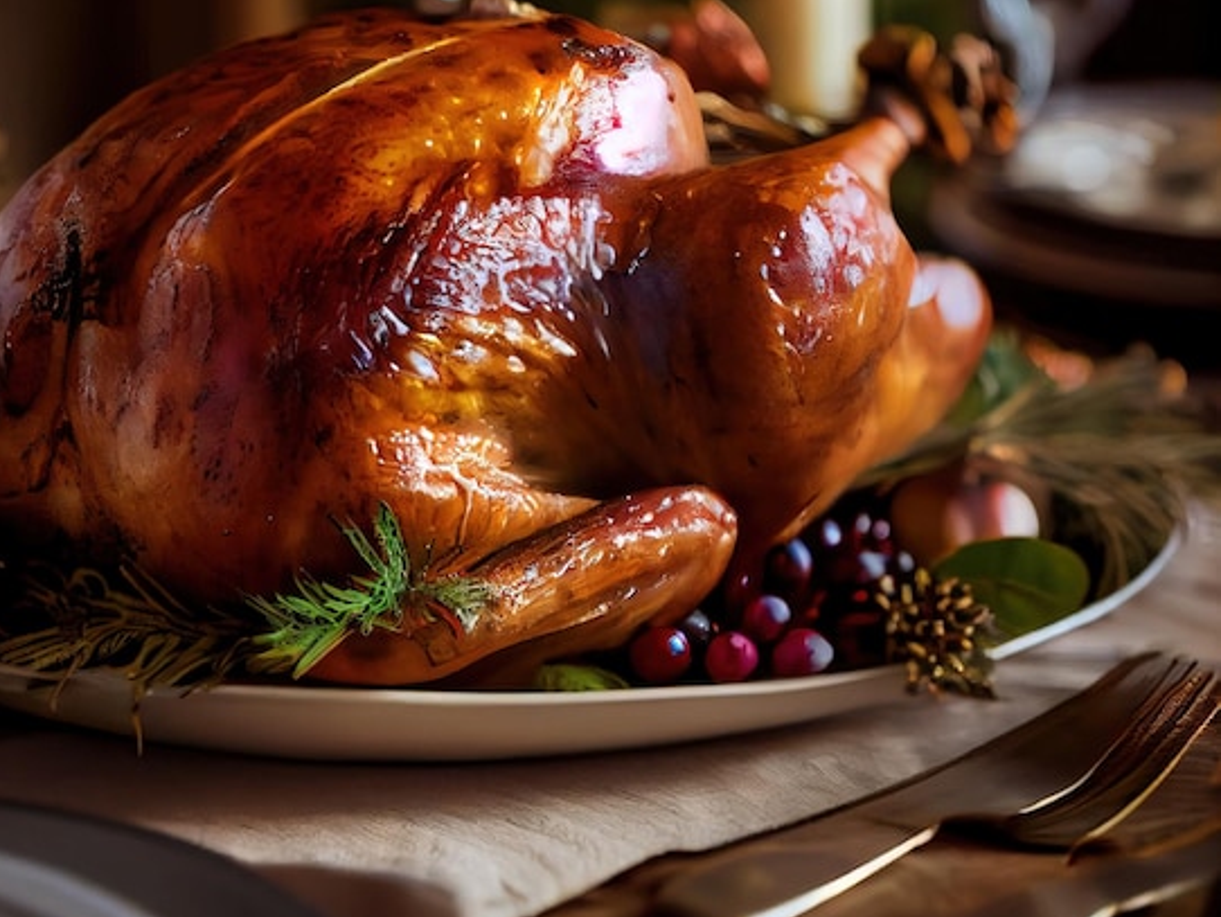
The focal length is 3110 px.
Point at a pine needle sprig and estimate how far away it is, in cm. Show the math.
Position in the image: (1082, 453)
Endpoints: (861, 476), (1217, 481)
Span in pixels = √((1217 − 861)² + (481 − 476)²) = 356 px
Real span ≈ 11.6 cm
Depth = focal length × real span ÷ span in pixels = 3110 × 11.6 ÷ 356 = 101.3 cm
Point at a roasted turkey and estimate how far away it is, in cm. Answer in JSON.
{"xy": [442, 330], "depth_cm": 83.7}
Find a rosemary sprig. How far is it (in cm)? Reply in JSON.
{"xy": [125, 631], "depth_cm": 82.0}
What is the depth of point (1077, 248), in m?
1.235
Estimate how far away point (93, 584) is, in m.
0.846
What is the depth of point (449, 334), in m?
0.838
